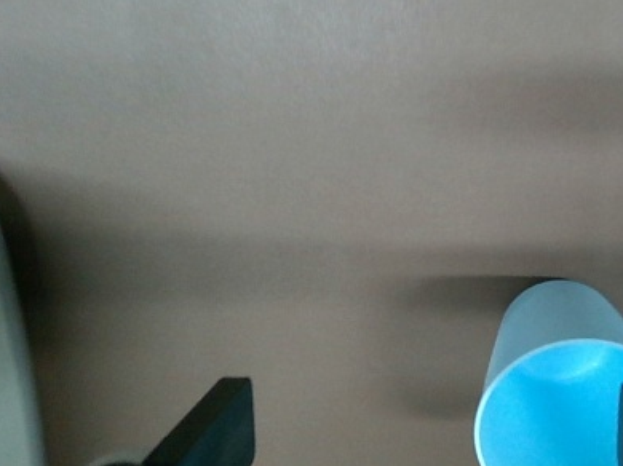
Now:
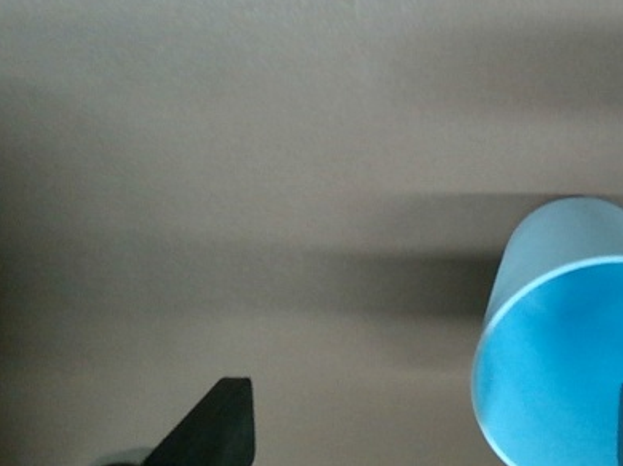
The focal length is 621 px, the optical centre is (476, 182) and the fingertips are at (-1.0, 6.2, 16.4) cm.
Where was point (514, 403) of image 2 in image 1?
[510, 446]
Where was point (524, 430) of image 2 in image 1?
out of view
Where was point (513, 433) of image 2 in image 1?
out of view
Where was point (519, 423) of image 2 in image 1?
[514, 463]
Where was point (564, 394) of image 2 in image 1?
[553, 442]
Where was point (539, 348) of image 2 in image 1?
[532, 403]
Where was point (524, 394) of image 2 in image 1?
[519, 440]
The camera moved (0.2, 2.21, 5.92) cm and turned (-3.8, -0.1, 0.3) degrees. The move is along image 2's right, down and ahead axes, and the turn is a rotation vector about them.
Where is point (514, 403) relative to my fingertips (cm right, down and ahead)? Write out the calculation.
Same point in image 1: (510, 446)
Lens distortion: small
Without the rotation = (510, 446) rotated by (3.8, 0.1, -0.3) degrees = (511, 398)
Parallax in y = 398 - 403 = -5 px, too small to triangulate
Estimated depth ≈ 19.6 cm
Right of the camera = (x - centre x) * depth / focal length = (514 - 476) * 19.6 / 621 = 1.2 cm
Down from the camera = (y - centre y) * depth / focal length = (403 - 182) * 19.6 / 621 = 7.0 cm
Offset = (right, down, depth) - fingertips = (1.2, 7.0, 19.6) - (-1.0, 6.2, 16.4) = (2.2, 0.8, 3.2) cm
Would the fingertips close on that exact spot? no
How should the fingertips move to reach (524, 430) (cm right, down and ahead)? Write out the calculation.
Same point in image 1: out of view, so can't triangulate
Estimated depth ≈ 18.9 cm
Right of the camera = (x - centre x) * depth / focal length = (524 - 476) * 18.9 / 621 = 1.5 cm
Down from the camera = (y - centre y) * depth / focal length = (430 - 182) * 18.9 / 621 = 7.5 cm
Offset = (right, down, depth) - fingertips = (1.5, 7.5, 18.9) - (-1.0, 6.2, 16.4) = (2.5, 1.3, 2.5) cm
Would the fingertips close on that exact spot? no
